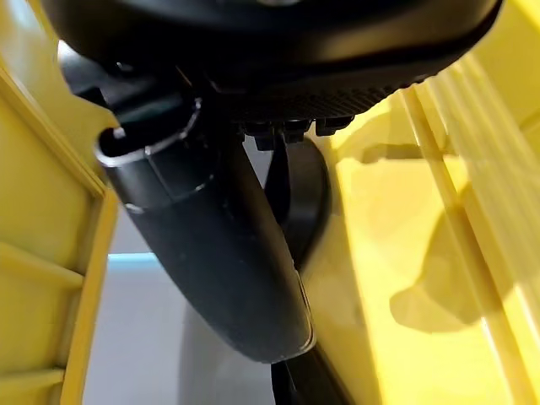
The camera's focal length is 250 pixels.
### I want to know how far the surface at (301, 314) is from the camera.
96 millimetres.

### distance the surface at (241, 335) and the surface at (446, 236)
121 millimetres.

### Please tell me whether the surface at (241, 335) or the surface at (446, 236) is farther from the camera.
The surface at (446, 236).

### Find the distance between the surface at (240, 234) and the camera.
71 millimetres.

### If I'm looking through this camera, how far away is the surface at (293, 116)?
75 millimetres.

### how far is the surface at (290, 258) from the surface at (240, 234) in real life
29 millimetres.

